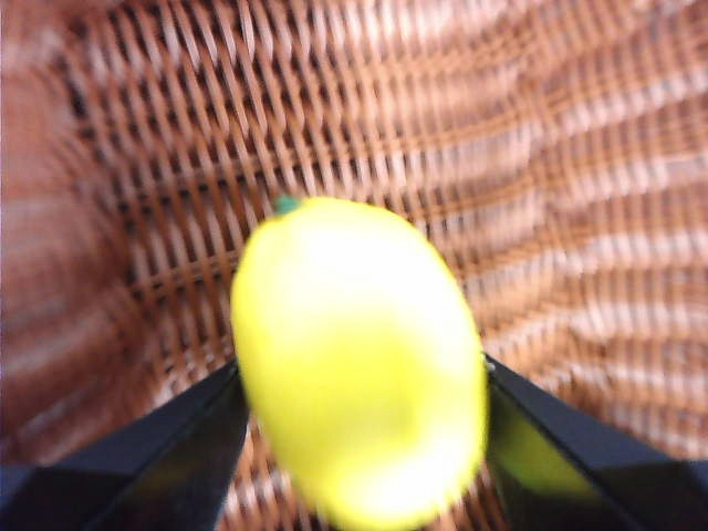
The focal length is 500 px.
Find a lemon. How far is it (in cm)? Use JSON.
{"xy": [360, 355], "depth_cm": 9.4}
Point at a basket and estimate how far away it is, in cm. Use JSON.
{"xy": [554, 166], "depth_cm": 16.3}
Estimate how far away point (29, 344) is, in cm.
10.3
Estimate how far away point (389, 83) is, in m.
0.154
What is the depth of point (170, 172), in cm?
14.1
